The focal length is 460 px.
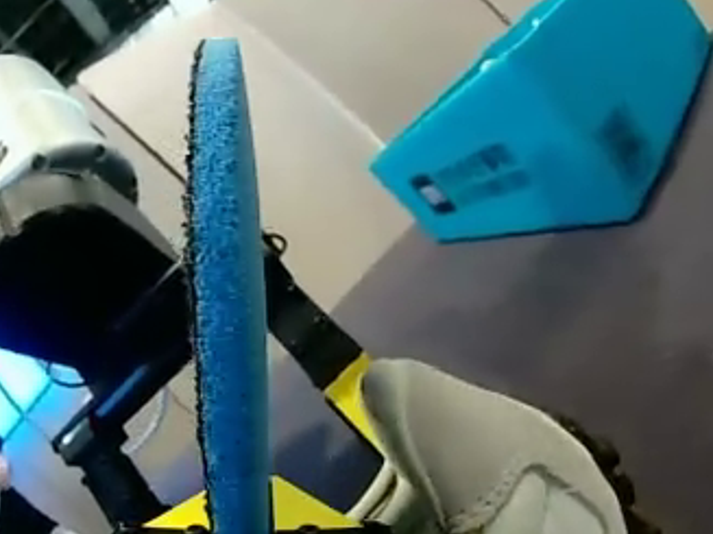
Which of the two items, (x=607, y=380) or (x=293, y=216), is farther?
(x=293, y=216)

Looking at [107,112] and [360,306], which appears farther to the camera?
[107,112]

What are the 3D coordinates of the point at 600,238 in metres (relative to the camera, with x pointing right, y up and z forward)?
(0.182, 0.024, 0.305)

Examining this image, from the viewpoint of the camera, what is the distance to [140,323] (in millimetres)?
174

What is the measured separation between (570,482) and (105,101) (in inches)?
67.99

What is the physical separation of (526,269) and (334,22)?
1.720 meters

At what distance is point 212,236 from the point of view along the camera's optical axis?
2.29 inches

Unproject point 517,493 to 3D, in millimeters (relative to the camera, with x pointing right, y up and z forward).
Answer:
(34, -42, 78)

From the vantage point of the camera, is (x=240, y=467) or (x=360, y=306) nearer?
(x=240, y=467)

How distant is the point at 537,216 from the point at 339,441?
0.261 m

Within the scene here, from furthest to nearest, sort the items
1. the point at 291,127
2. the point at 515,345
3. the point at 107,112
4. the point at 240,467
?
the point at 291,127
the point at 107,112
the point at 515,345
the point at 240,467

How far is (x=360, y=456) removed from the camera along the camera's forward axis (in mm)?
330

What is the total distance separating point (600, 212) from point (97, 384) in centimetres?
33.8

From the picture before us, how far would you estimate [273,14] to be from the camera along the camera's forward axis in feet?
5.698

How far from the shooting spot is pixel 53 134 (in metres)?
0.194

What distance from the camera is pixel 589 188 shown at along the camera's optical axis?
30.0 cm

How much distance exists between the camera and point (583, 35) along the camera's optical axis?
277mm

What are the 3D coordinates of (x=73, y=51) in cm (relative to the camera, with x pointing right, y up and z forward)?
(-330.5, 282.2, 444.8)

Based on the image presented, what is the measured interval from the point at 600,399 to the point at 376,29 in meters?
1.863

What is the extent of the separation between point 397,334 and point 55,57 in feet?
19.239

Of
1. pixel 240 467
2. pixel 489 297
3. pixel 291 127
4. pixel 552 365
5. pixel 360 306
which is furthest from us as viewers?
pixel 291 127

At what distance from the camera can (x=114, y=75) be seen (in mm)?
1427

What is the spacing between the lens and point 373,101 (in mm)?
1841
